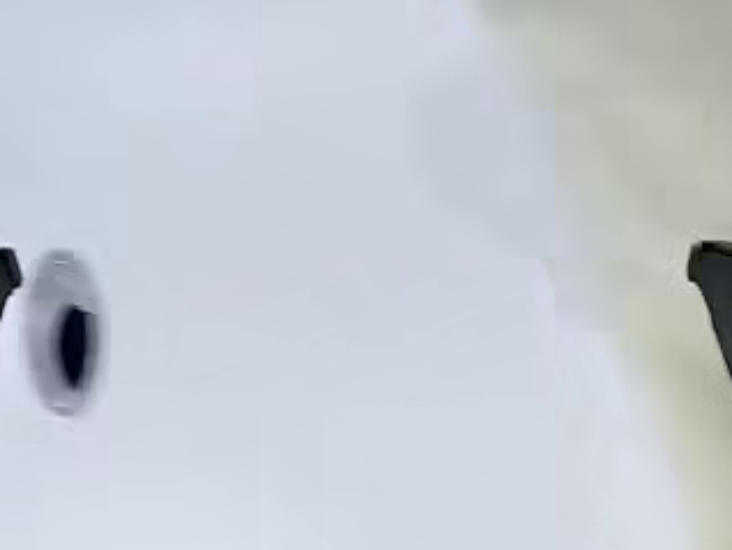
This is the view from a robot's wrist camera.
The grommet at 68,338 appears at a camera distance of 28.0 cm.
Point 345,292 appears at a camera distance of 19.0 cm.
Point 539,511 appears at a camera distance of 14.9 cm.
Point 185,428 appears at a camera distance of 23.3 cm.
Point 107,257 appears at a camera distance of 26.4 cm.
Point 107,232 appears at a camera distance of 26.5 cm.
